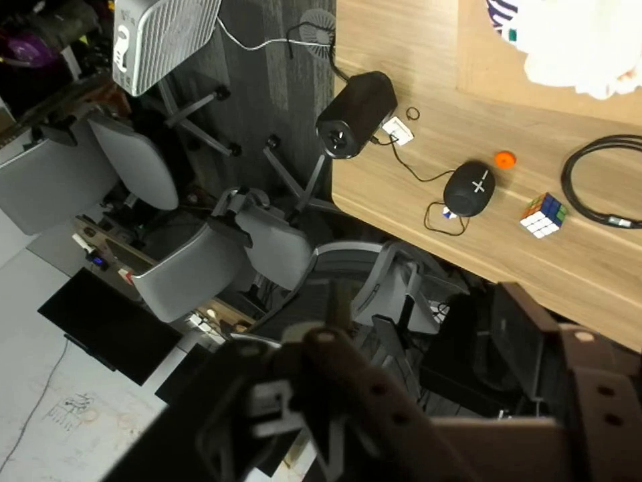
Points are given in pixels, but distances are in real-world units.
direct distance the spot at (185, 349)–the spot at (50, 283) ... 1.23m
the spot at (61, 415) or the spot at (544, 258) nearer camera ... the spot at (544, 258)
more distant of the spot at (360, 306) / the spot at (50, 283) ... the spot at (50, 283)
the spot at (457, 261) depth ... 1.35m
the spot at (196, 316) depth from viewpoint ... 3.24m
